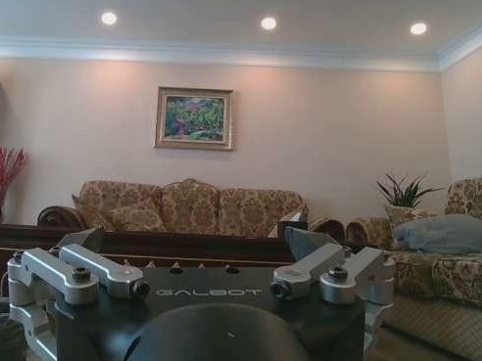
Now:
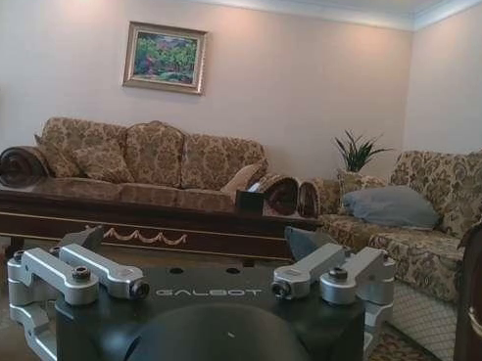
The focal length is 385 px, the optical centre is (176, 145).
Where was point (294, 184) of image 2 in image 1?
[339, 227]
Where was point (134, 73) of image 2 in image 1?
[165, 135]
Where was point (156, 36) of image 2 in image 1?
[184, 99]
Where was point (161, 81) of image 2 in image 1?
[191, 140]
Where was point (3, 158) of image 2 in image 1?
[41, 218]
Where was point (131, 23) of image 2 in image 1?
[160, 89]
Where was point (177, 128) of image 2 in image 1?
[211, 184]
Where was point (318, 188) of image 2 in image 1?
[366, 226]
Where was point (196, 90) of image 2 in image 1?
[227, 146]
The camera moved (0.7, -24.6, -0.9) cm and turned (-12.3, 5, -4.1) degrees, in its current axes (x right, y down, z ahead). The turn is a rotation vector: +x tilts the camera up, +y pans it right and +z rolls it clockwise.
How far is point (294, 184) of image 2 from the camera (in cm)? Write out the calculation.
In image 1: (339, 227)
Lens distortion: small
With the camera's turn undone = (339, 227) rotated by (12.3, -5, 4.1) degrees = (294, 152)
Disparity in y = 152 - 184 = -32 px
Pixels from centre = 152 - 145 = 7 px
Depth = (focal length × move down - pixels from centre × move ahead) / disparity = (385 × (-24.6) - 7 × (-0.9)) / (-32) = (-9471 - (-6.3)) / (-32) = -9464.7 / (-32) = 295.8 cm
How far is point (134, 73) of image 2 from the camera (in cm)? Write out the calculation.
In image 1: (165, 135)
Lens distortion: small
With the camera's turn undone = (165, 135) rotated by (12.3, -5, 4.1) degrees = (134, 48)
Disparity in y = 48 - 73 = -25 px
Pixels from centre = 48 - 145 = -97 px
Depth = (focal length × move down - pixels from centre × move ahead) / disparity = (385 × (-24.6) - (-97) × (-0.9)) / (-25) = (-9471 - 87.3) / (-25) = -9558.3 / (-25) = 382.3 cm
